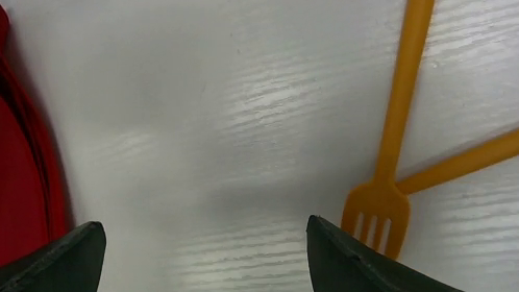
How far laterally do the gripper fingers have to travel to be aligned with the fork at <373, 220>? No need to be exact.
7 cm to the right
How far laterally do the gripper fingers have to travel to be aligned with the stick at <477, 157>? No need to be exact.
10 cm to the right
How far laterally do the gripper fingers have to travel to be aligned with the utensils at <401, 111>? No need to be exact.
7 cm to the right
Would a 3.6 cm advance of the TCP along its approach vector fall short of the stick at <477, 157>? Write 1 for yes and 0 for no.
0
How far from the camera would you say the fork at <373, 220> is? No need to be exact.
approximately 16 cm
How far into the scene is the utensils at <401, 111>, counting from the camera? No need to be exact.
approximately 15 cm
